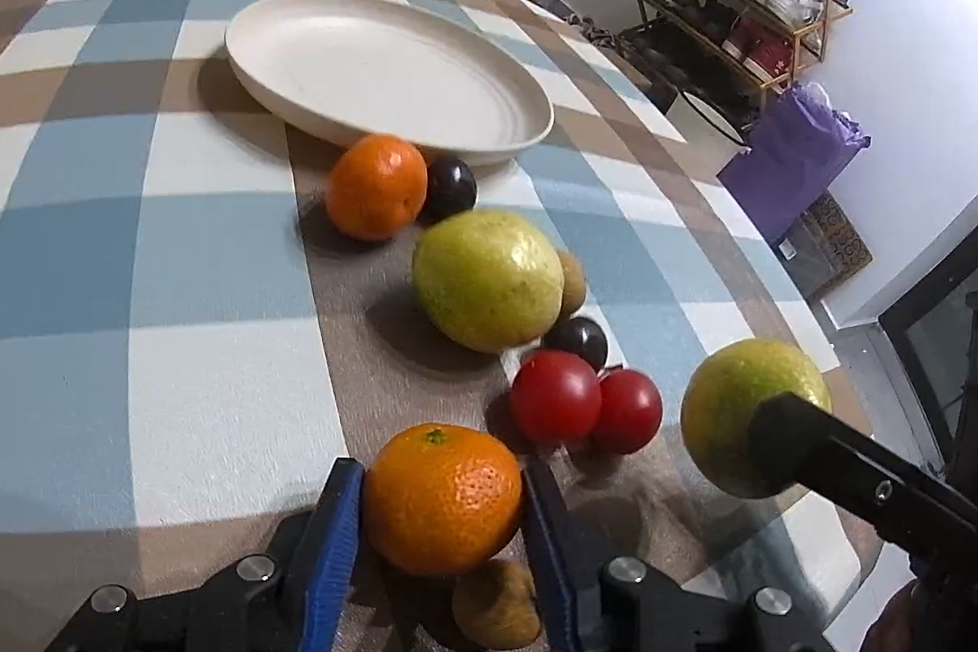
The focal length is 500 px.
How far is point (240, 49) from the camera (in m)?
0.220
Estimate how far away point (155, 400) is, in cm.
13.3
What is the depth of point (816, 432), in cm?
9.7
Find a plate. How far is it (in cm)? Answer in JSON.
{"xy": [343, 66], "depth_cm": 26.8}
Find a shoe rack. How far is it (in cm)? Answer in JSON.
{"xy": [796, 51], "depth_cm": 102.1}
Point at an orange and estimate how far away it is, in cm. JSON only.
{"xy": [443, 489], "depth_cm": 10.8}
